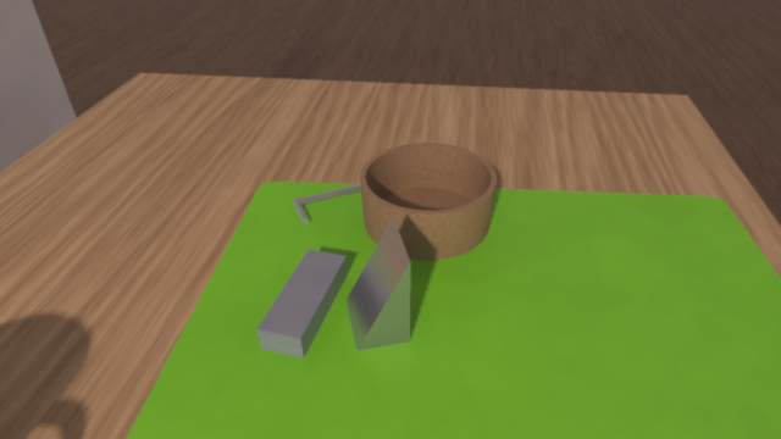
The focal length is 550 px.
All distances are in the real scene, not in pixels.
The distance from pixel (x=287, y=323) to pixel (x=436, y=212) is 124 millimeters.
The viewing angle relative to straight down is 54 degrees.
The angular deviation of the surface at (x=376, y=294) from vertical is 28 degrees.
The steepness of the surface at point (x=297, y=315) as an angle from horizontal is 0 degrees.
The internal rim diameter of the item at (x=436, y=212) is 95 millimeters.
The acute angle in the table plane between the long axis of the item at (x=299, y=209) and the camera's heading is 68 degrees.
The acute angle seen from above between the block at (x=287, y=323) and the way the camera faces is 17 degrees.
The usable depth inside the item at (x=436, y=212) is 41 millimeters.
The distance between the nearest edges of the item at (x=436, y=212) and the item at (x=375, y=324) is 36 millimeters.
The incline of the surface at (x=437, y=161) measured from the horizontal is 88 degrees.
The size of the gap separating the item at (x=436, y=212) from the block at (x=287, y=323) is 37 millimeters.
